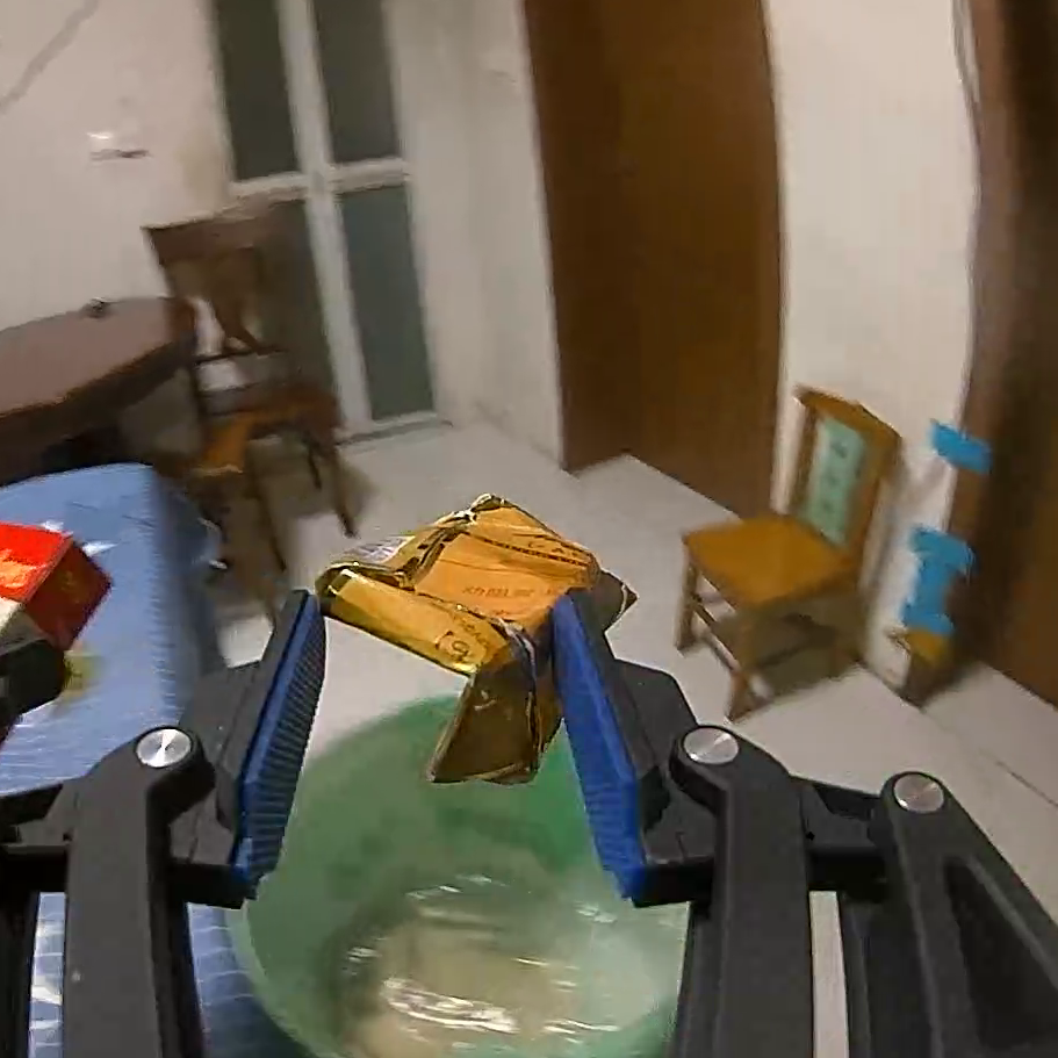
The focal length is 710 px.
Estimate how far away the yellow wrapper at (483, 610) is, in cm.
13.4
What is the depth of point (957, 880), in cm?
5.1
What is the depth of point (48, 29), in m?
1.67
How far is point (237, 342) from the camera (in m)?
2.10
